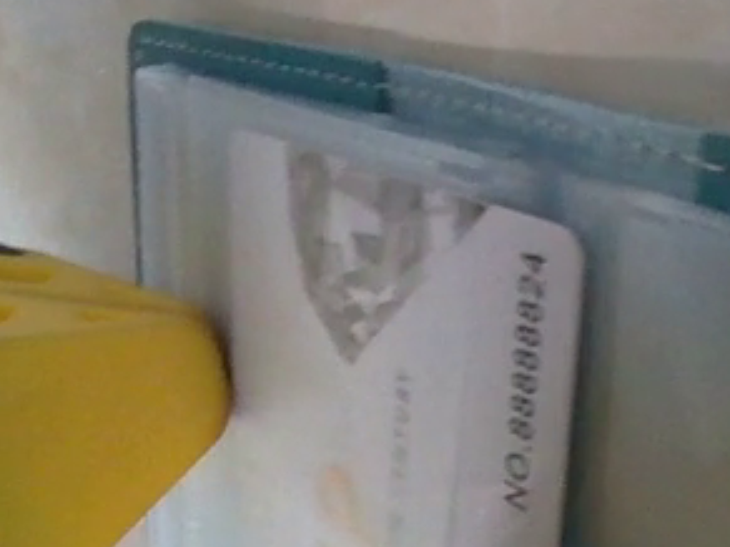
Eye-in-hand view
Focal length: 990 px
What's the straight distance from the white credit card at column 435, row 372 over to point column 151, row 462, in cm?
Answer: 4.0
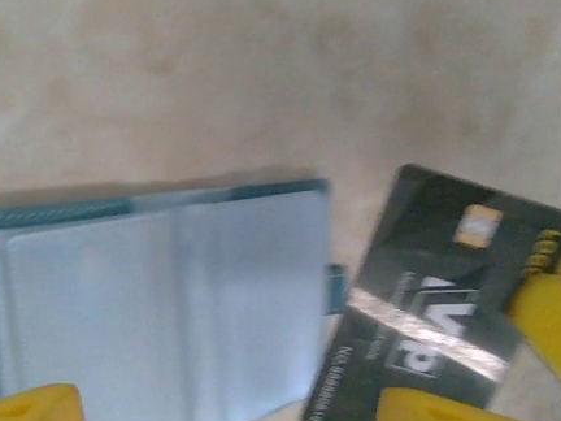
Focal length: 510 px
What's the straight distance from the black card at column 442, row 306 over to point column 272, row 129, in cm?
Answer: 10.2
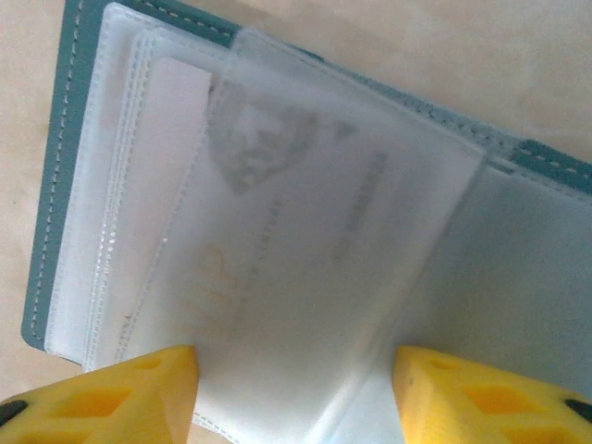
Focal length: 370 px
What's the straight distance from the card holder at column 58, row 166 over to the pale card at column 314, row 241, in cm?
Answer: 7.3
